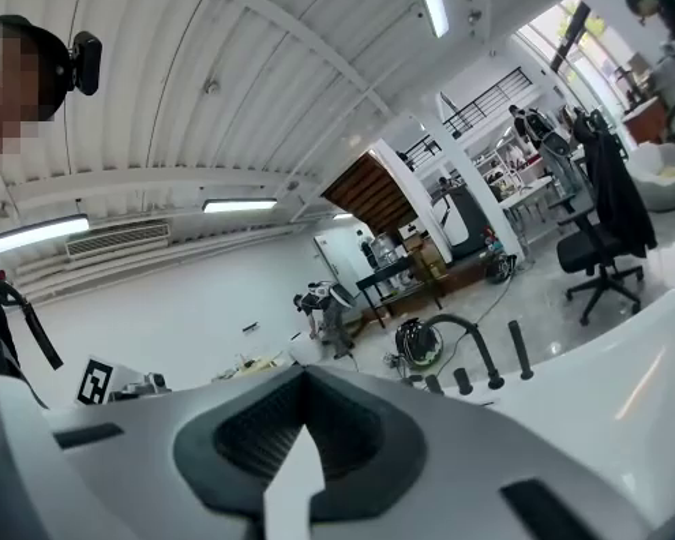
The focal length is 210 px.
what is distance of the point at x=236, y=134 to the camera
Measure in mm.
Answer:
Around 1582 mm.
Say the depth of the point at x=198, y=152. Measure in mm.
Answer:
That's 1466 mm.
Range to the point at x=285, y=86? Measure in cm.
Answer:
About 141.2 cm from the camera.
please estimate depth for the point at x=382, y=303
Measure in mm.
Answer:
Close to 3098 mm.
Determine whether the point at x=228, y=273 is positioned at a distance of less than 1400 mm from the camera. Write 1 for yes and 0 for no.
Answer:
0
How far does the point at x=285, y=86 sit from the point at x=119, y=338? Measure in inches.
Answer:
approx 127.6 in
